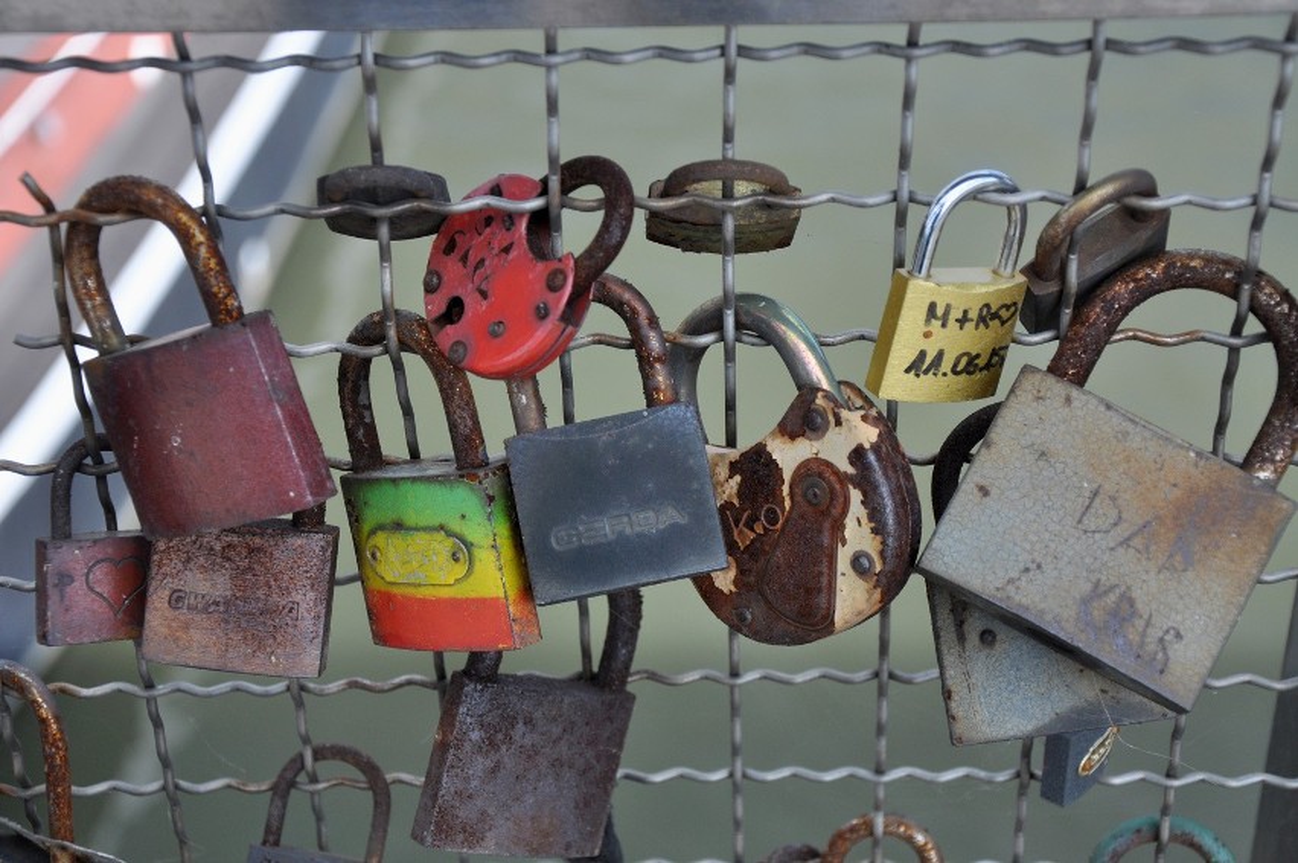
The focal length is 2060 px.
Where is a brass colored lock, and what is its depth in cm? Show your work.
Position in the image: (803, 496)
Edges: (767, 298), (831, 633)
Apparent size = sqrt((831 - 767)^2 + (633 - 298)^2) = 341 px
True size ≈ 9.6 cm
Depth = focal length * true size / apparent size = 2060 * 9.6 / 341 = 58.0 cm
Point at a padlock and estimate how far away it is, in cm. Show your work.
Position in the image: (195, 388)
Edges: (104, 180), (253, 519)
Apparent size = sqrt((253 - 104)^2 + (519 - 180)^2) = 370 px
True size ≈ 9.9 cm
Depth = focal length * true size / apparent size = 2060 * 9.9 / 370 = 55.1 cm
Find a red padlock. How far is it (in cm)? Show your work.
Position in the image: (520, 273)
Edges: (448, 357), (614, 162)
Apparent size = sqrt((614 - 448)^2 + (357 - 162)^2) = 256 px
True size ≈ 6.9 cm
Depth = focal length * true size / apparent size = 2060 * 6.9 / 256 = 55.5 cm
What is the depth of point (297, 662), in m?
0.595
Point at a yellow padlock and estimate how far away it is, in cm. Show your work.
Position in the image: (951, 310)
Edges: (917, 398), (1000, 173)
Apparent size = sqrt((1000 - 917)^2 + (398 - 173)^2) = 240 px
True size ≈ 6.6 cm
Depth = focal length * true size / apparent size = 2060 * 6.6 / 240 = 56.6 cm
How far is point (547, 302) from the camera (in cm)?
54.6
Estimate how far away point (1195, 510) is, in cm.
55.9
